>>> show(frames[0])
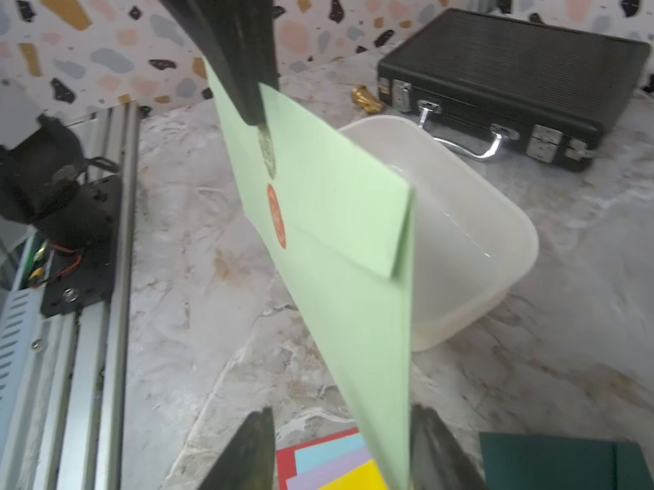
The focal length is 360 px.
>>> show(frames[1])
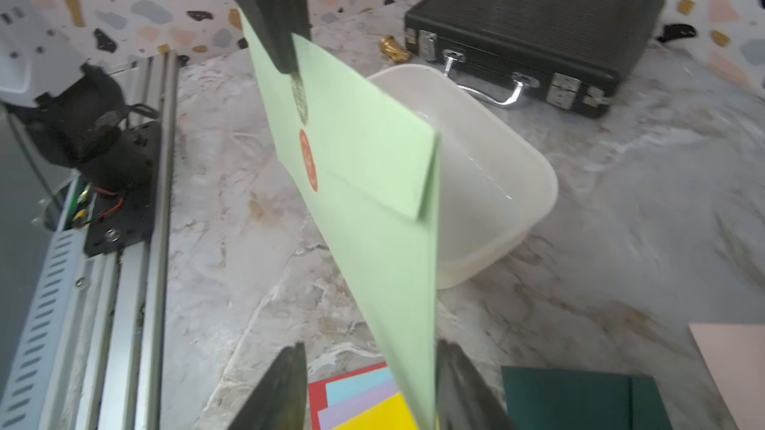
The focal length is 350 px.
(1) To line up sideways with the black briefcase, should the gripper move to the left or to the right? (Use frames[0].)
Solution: Right
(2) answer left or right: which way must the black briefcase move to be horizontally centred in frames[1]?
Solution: Left
